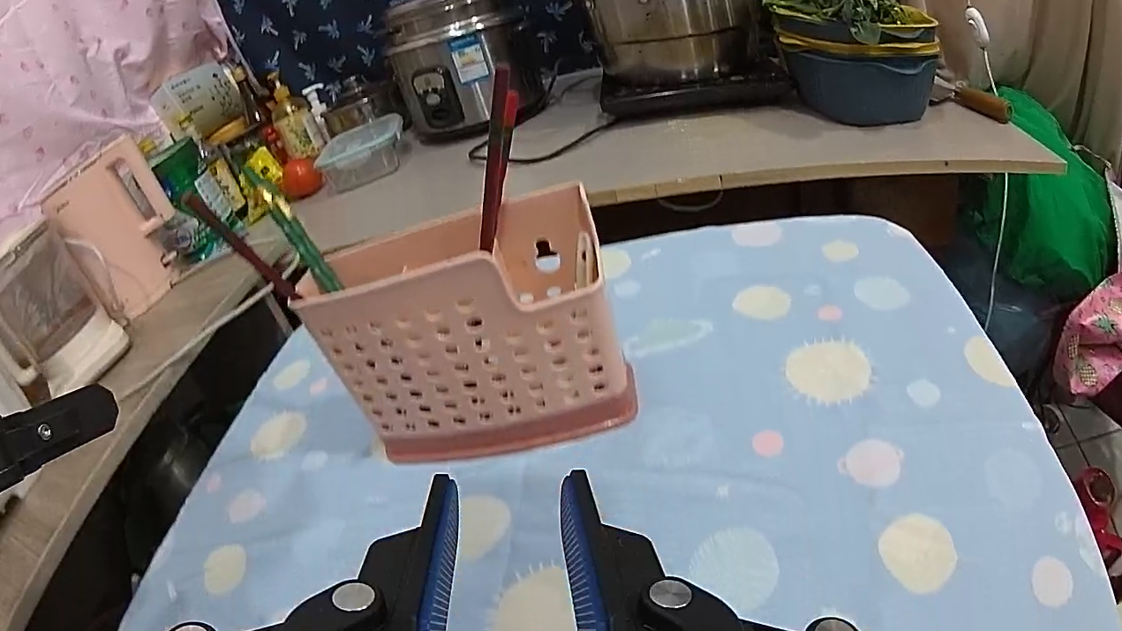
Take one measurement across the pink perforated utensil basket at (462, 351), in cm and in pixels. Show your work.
True size: about 15.8 cm
Opposite edges: (432, 222), (495, 453)
Size in the image = sqrt((495 - 432)^2 + (453 - 222)^2) = 239 px
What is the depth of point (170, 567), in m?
0.371
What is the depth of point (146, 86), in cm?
87.5
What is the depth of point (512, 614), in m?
0.272
